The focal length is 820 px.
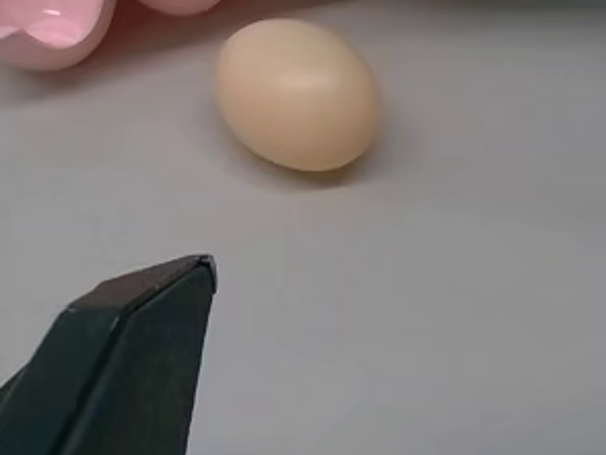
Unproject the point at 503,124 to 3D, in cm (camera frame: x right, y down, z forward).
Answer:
(6.3, -3.2, 24.8)

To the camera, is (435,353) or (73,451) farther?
(435,353)

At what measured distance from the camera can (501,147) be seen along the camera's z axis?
0.241 m

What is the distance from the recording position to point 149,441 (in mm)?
79

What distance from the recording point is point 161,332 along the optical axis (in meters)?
0.084

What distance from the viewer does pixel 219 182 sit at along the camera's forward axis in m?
0.229

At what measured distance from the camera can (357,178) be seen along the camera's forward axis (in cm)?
23.1

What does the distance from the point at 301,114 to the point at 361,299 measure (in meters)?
0.052

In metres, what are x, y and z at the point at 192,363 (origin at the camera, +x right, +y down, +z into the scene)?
(-0.013, 0.016, 0.096)

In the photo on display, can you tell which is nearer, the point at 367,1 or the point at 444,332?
the point at 444,332

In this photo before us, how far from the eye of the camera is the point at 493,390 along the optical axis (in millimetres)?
185

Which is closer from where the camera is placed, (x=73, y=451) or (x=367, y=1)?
(x=73, y=451)

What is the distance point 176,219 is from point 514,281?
9.1cm

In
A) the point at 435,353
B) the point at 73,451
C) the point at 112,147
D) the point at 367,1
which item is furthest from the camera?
the point at 367,1

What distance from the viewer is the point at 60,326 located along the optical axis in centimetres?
7.7

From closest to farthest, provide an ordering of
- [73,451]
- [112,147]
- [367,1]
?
[73,451], [112,147], [367,1]

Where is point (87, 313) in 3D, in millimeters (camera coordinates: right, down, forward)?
(-20, 8, 78)

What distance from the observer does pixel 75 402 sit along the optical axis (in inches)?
2.65

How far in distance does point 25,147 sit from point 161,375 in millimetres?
170

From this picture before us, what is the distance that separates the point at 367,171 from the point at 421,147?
20 millimetres

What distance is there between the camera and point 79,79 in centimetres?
25.7

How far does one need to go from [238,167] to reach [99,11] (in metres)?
0.062

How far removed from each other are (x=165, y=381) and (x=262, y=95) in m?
0.146
